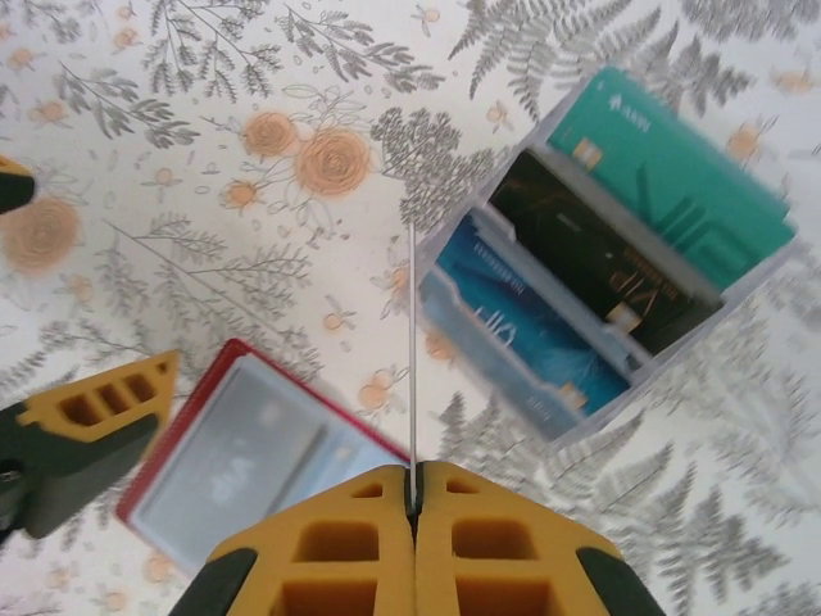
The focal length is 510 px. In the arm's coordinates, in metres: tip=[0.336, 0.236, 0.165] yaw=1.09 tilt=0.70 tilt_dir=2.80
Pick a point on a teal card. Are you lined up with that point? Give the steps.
Teal card: pixel (668, 176)
Going straight down, the gripper lands at: (452, 452)
Error right in the picture ≈ 0.087 m
Error up in the picture ≈ 0.103 m
Picture right, in the arm's axes = (cos(yaw), sin(yaw)) = (cos(1.09), sin(1.09)) = (0.462, 0.887)
Picture up, in the arm's axes = (-sin(yaw), cos(yaw)) = (-0.887, 0.462)
Move = error right * picture right + error up * picture up = 0.087 * (0.462, 0.887) + 0.103 * (-0.887, 0.462) = (-0.051, 0.125) m
New position = tip + move = (0.336, 0.236) + (-0.051, 0.125) = (0.285, 0.361) m
Distance to move = sqrt((-0.051)^2 + 0.125^2) = 0.135 m
Lined up (within 0.02 m)? 0.135 >= 0.02, so no
